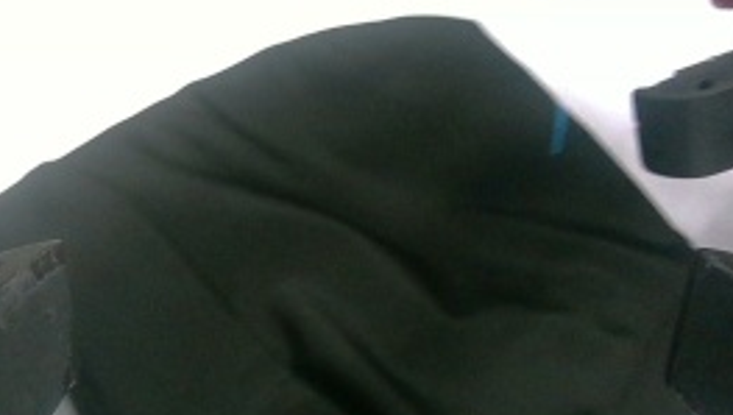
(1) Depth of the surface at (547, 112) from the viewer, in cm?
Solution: 26.9
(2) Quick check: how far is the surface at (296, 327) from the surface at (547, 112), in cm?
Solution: 15.4
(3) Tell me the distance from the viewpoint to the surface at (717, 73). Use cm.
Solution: 12.4
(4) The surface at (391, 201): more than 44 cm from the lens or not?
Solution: Nope
